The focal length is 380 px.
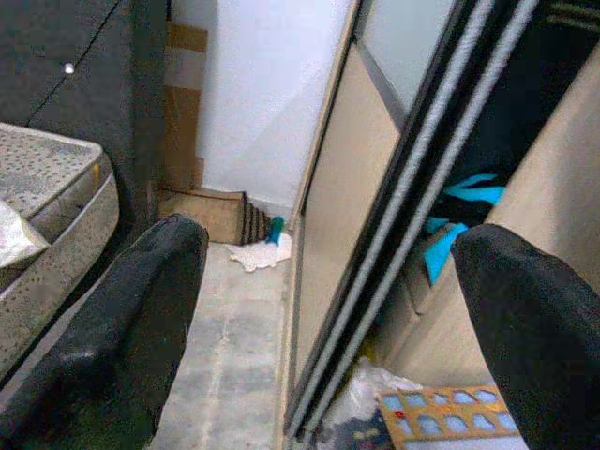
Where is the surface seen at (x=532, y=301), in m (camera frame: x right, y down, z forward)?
(0.043, 0.015, 0.070)

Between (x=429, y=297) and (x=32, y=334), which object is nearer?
(x=429, y=297)

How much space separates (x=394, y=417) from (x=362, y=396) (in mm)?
73

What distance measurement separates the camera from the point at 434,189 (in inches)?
17.26

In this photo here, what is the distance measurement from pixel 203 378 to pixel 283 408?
0.221 metres

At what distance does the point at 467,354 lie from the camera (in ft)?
1.929

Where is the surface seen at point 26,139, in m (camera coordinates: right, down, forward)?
(-0.620, -0.182, 0.862)

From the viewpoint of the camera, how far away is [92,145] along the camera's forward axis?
2.929ft

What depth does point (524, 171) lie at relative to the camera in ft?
1.489

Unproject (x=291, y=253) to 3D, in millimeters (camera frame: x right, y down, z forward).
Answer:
(-32, 121, 1367)

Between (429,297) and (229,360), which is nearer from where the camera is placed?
(429,297)

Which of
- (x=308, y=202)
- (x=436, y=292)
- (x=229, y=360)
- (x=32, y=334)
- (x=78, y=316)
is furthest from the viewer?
(x=308, y=202)

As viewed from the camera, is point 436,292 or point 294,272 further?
point 294,272

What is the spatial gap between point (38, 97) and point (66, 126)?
0.078 meters

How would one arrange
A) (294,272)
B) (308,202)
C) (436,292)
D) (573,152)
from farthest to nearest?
(308,202)
(294,272)
(436,292)
(573,152)

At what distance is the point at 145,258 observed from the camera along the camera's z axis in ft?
0.238

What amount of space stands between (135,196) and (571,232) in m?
0.944

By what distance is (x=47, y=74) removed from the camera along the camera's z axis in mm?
840

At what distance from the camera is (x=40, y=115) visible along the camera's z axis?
88.7 centimetres

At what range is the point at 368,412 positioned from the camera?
596mm

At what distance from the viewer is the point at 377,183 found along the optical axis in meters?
0.566

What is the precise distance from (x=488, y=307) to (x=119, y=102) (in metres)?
0.946

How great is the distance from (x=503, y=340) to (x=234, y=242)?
1.275 meters
